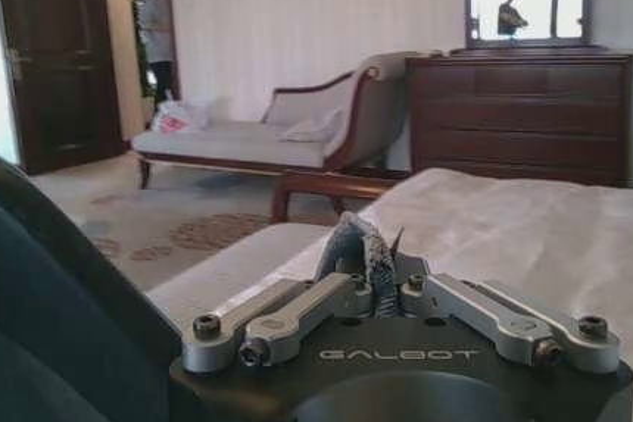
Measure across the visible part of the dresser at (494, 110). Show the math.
Real size ≈ 111.7 cm
Edges: (410, 107), (629, 117)
Size in pixels = √((629 - 410)² + (117 - 107)²) = 219 px
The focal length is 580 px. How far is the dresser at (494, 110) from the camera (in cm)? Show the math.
Depth = focal length × real size / size in pixels = 580 × 111.7 / 219 = 295.8 cm
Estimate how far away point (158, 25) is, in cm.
470.3
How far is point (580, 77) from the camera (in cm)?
283.7
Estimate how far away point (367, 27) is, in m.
3.81
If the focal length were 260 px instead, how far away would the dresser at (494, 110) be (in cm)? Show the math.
Depth = focal length × real size / size in pixels = 260 × 111.7 / 219 = 132.6 cm
